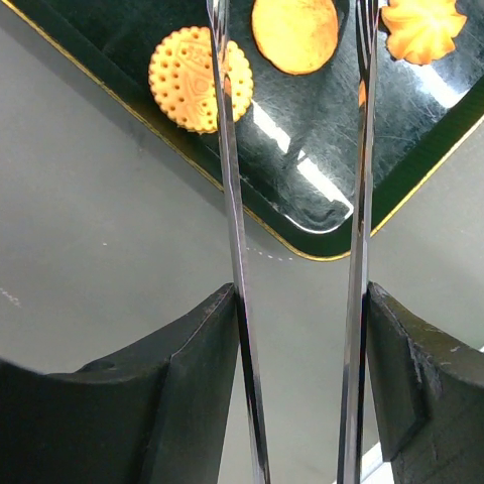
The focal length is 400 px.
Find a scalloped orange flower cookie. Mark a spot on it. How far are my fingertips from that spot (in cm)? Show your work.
Where the fingertips would meet: pixel (301, 293), depth ~ 14.9 cm
Scalloped orange flower cookie: pixel (425, 27), depth ~ 20.2 cm
Ahead = object depth - fingertip depth = 20.2 - 14.9 = 5.3 cm
Right of the fingertips ~ 6.4 cm
Down from the fingertips ~ -13.0 cm
Total distance = sqrt(ahead**2 + right**2 + down**2) = sqrt(5.3**2 + 6.4**2 + (-13.0)**2) = 15.4 cm
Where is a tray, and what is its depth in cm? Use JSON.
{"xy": [296, 133], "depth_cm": 21.3}
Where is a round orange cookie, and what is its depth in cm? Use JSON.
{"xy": [183, 85], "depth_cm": 18.5}
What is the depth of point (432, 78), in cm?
21.7
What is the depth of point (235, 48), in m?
0.186
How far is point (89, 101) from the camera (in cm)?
19.4
